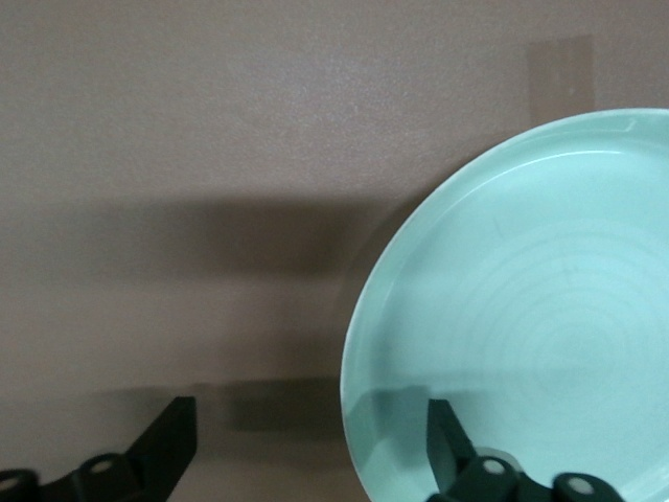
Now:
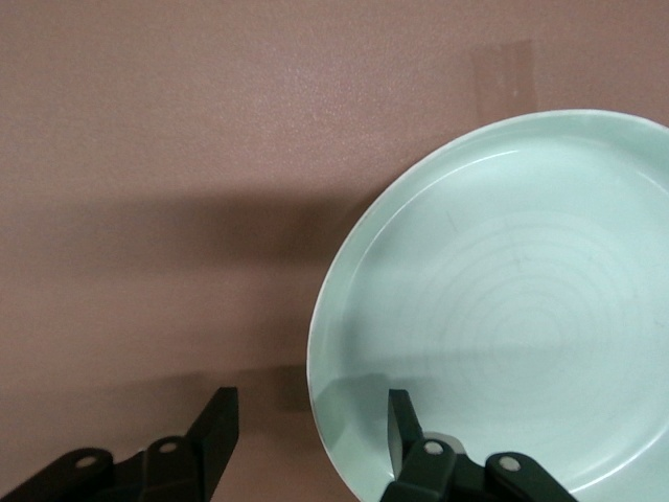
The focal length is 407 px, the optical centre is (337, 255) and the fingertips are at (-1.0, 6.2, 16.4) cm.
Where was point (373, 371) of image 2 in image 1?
[409, 384]
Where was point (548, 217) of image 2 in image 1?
[602, 225]
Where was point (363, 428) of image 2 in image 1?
[396, 444]
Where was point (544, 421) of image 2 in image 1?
[588, 445]
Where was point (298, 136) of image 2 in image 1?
[337, 131]
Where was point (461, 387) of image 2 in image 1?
[500, 404]
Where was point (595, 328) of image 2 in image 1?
[647, 347]
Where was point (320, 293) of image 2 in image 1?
[359, 300]
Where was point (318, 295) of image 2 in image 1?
[356, 302]
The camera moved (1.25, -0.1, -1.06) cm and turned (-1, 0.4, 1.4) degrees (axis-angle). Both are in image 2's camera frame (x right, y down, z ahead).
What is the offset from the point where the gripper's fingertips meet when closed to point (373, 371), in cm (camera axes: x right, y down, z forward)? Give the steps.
In image 1: (409, 384)
Lens distortion: small
With the camera's turn undone = (409, 384) rotated by (1, -0.4, -1.4) degrees = (409, 374)
Parallax in x = 409 - 373 = 36 px
Pixels from centre = 409 - 337 = 72 px
Depth = (focal length × move right - pixels from centre × move ahead) / parallax = (407 × 1.25 - 72 × (-1.06)) / 36 = (508.75 - (-76.32)) / 36 = 585.07 / 36 = 16.3 cm
Right of the camera = (x - centre x) × depth / focal length = (373 - 337) × 16.3 / 407 = 1.4 cm
Down from the camera = (y - centre y) × depth / focal length = (371 - 255) × 16.3 / 407 = 4.6 cm
Offset = (right, down, depth) - fingertips = (1.4, 4.6, 16.3) - (-1.0, 6.2, 16.4) = (2.4, -1.6, -0.1) cm
If I closed now, would that point be between the fingertips? maybe
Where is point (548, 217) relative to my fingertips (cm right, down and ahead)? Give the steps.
In image 1: (602, 225)
Lens distortion: small
With the camera's turn undone = (602, 225) rotated by (1, -0.4, -1.4) degrees = (597, 212)
Parallax in x = 597 - 548 = 49 px
Pixels from centre = 597 - 337 = 260 px
Depth = (focal length × move right - pixels from centre × move ahead) / parallax = (407 × 1.25 - 260 × (-1.06)) / 49 = (508.75 - (-275.6)) / 49 = 784.35 / 49 = 16.0 cm
Right of the camera = (x - centre x) × depth / focal length = (548 - 337) × 16.0 / 407 = 8.3 cm
Down from the camera = (y - centre y) × depth / focal length = (217 - 255) × 16.0 / 407 = -1.5 cm
Offset = (right, down, depth) - fingertips = (8.3, -1.5, 16.0) - (-1.0, 6.2, 16.4) = (9.3, -7.7, -0.4) cm
If I closed now, would that point be between the fingertips? no
